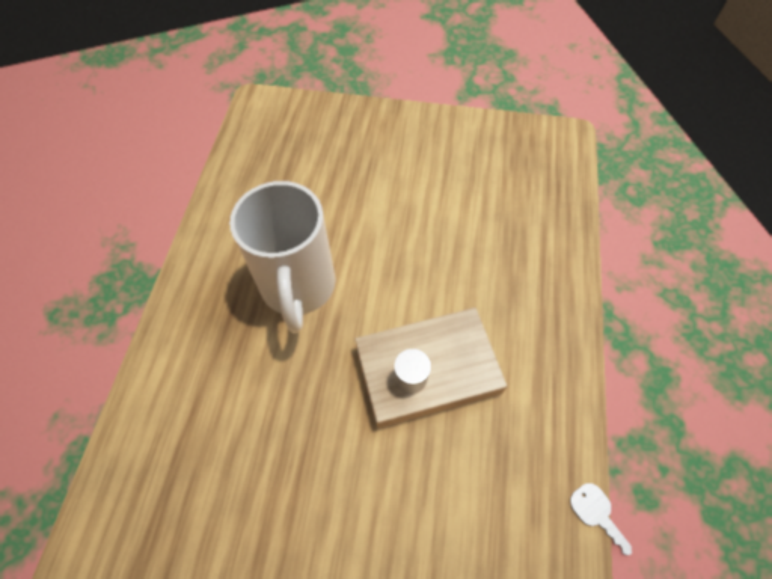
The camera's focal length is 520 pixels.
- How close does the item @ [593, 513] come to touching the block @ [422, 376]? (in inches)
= 3.5
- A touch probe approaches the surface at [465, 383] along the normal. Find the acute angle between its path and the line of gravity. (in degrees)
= 0
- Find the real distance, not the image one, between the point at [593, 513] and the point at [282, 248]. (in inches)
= 13.2
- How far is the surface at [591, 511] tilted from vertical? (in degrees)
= 90
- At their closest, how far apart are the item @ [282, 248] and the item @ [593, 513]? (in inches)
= 9.5
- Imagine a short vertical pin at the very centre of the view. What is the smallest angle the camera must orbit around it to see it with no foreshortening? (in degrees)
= 62
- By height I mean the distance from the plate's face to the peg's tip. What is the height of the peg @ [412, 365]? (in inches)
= 1.1
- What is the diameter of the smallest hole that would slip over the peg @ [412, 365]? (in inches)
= 1.0
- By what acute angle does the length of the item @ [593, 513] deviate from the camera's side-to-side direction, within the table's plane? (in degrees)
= 57
